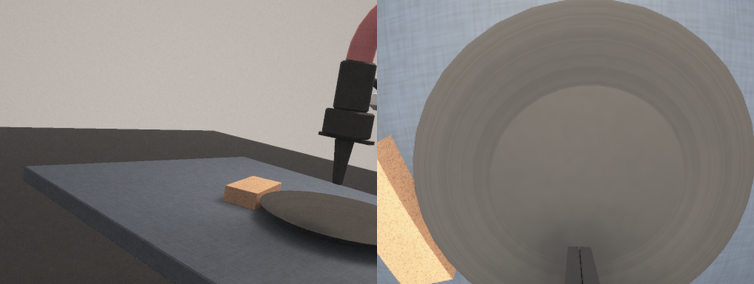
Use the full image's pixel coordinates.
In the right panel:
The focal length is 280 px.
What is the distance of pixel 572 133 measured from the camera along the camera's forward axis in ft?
0.648

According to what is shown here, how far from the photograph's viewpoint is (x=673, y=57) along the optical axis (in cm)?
16.9

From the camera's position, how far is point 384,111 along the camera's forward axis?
0.194 meters

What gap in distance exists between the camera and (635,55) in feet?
0.572

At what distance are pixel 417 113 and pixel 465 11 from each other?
8.3 centimetres

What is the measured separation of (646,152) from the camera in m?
0.202

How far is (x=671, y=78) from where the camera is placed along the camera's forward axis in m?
0.179

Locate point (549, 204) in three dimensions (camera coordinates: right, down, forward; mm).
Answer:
(-12, 48, 213)

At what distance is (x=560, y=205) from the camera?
0.700 ft

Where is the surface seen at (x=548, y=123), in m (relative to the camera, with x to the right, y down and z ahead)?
(-0.012, -0.013, 0.195)

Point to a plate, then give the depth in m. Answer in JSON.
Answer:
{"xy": [583, 155], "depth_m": 0.202}

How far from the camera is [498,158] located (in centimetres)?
20.2

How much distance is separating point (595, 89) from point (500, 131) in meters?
0.072

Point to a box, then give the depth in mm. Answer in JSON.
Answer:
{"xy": [391, 213], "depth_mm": 186}
